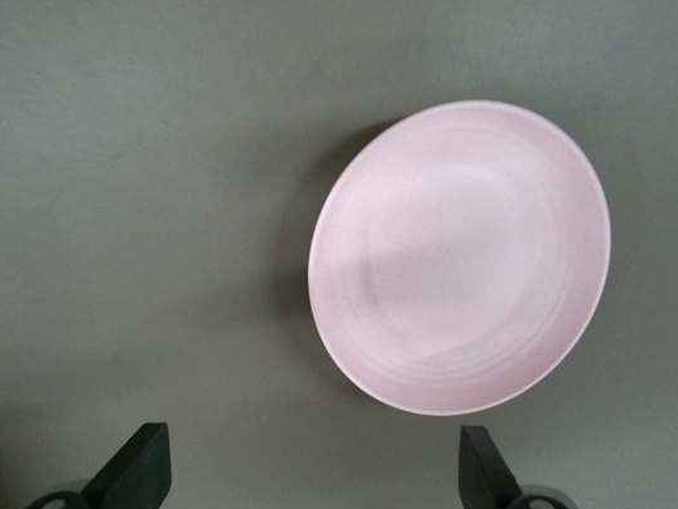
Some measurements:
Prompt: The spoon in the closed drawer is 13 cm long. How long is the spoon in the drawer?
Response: 13 cm

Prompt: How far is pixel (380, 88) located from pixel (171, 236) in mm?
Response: Roughly 154 mm.

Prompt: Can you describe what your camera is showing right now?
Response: I'm looking at a pale pink plate resting on a plain grey-green surface, with a soft shadow to its left. The dark tips of my gripper show at the bottom edge, and nothing else is in view.

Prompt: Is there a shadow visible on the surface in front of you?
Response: Yes, there is a shadow on the surface.

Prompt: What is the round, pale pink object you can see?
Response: It is a plate.

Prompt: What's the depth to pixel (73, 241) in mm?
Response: Roughly 289 mm.

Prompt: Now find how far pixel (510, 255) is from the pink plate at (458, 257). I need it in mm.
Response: Roughly 38 mm.

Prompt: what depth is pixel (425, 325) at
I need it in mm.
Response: Roughly 335 mm.

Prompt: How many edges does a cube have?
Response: A cube has twelve edges.

